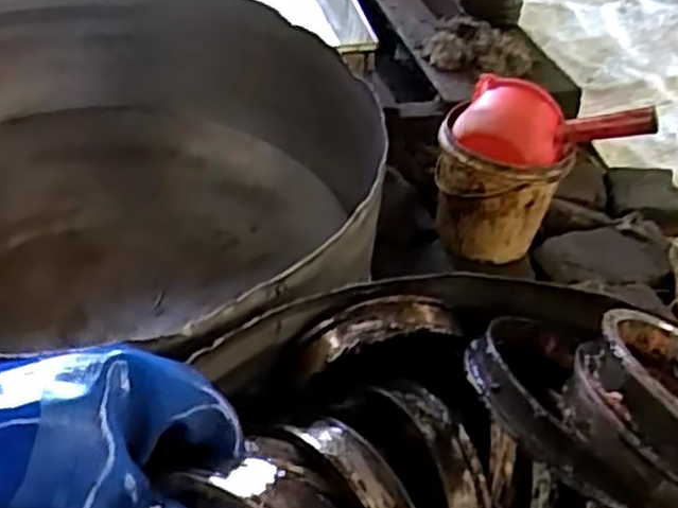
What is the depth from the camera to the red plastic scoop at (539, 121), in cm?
105.7
